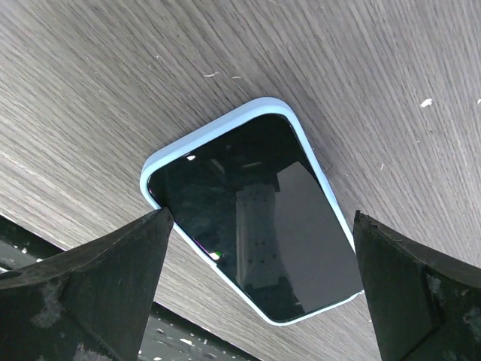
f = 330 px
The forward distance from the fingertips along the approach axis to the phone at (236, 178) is 1.3 cm.
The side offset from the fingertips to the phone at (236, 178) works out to 1.0 cm to the left.
